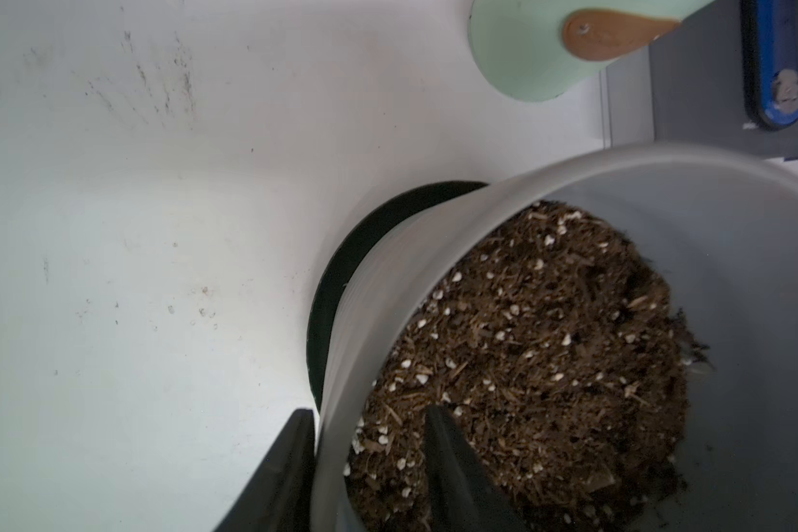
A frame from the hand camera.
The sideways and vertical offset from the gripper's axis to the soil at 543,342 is 3.1 in to the right and 0.8 in down.
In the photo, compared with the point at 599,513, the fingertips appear higher.
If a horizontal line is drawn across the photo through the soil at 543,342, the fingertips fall below it.
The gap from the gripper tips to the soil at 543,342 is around 3.8 in.
